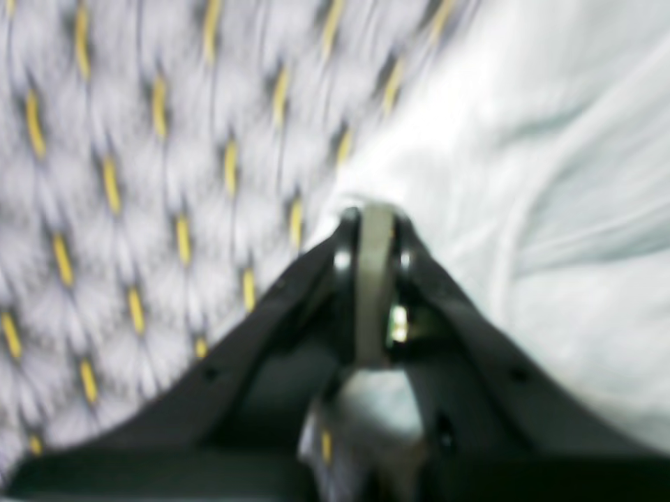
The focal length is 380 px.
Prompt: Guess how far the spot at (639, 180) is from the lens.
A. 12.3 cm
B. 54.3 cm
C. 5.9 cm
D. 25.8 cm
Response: A

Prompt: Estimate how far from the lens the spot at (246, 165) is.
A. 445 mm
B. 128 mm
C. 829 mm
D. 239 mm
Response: B

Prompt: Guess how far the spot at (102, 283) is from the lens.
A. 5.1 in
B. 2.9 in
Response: A

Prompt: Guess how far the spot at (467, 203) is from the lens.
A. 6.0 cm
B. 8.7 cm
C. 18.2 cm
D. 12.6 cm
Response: D

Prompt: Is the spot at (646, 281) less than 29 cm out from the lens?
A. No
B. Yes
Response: B

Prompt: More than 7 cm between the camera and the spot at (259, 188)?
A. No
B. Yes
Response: B

